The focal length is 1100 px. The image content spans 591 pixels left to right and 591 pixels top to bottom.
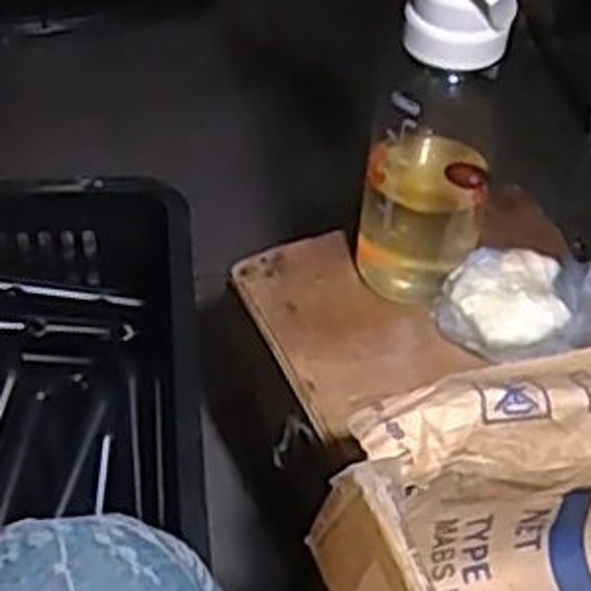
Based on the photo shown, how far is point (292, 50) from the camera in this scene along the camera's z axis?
4.259ft

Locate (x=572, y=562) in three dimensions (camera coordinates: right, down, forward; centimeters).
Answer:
(17.3, 16.7, 68.8)

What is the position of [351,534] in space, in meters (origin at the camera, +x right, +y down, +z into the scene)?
(0.029, 0.125, 0.574)

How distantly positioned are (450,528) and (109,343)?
30.3 centimetres

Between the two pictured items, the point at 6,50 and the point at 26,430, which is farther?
the point at 6,50

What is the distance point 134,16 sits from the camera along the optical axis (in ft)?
4.462

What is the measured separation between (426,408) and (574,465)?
0.312 ft

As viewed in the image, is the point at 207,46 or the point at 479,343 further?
the point at 207,46

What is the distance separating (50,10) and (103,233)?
0.603m

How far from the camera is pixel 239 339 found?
3.234 ft

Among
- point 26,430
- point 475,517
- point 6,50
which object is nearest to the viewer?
point 475,517

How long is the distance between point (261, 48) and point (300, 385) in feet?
2.064

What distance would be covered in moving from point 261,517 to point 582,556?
0.357 metres

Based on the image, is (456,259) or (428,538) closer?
(428,538)

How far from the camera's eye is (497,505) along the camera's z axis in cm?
65.6

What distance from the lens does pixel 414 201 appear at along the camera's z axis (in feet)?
2.555

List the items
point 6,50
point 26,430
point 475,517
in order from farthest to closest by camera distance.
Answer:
point 6,50, point 26,430, point 475,517

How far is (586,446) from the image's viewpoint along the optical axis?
62.2cm

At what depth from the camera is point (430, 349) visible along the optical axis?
79.6 centimetres

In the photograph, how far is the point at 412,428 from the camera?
23.67 inches

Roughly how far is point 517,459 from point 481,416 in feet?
0.118

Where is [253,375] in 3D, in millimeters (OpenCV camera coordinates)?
(-38, 71, 982)

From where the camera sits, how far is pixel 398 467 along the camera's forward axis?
1.917ft
